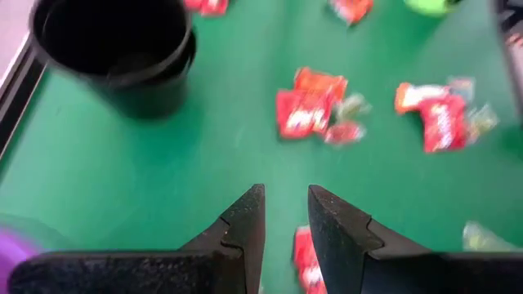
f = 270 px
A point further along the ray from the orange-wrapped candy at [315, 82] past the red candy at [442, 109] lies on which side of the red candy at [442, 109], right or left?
right
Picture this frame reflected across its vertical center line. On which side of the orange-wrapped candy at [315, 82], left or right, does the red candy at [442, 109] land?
left
